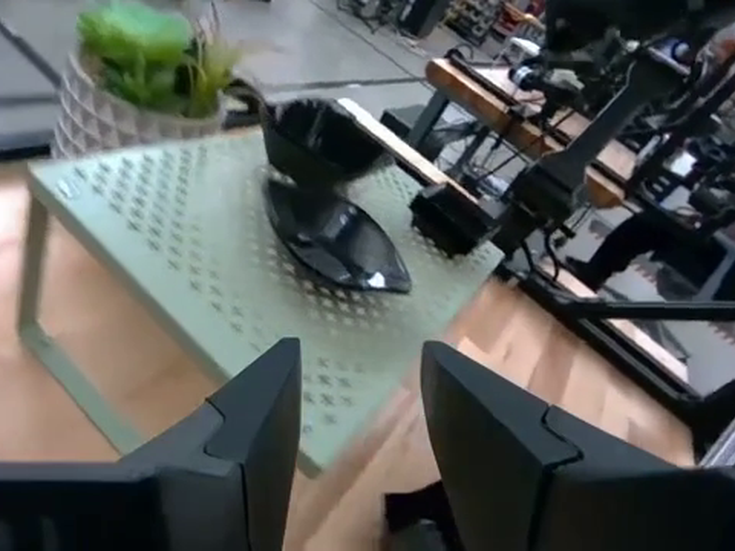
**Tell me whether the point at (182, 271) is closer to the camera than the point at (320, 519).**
yes

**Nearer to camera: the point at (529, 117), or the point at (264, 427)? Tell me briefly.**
The point at (264, 427) is closer.

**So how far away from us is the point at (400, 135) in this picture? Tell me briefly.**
Around 88.2 inches.

